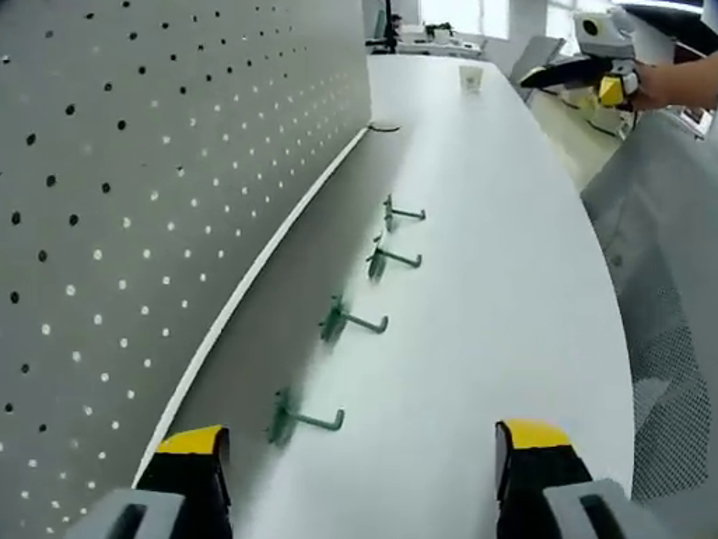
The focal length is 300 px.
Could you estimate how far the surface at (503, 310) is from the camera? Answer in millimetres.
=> 220 mm.
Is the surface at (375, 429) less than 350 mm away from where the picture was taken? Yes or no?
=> Yes.
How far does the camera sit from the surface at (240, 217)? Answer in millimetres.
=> 235 mm.
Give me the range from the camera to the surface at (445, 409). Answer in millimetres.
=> 172 mm.
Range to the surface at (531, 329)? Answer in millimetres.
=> 204 mm.
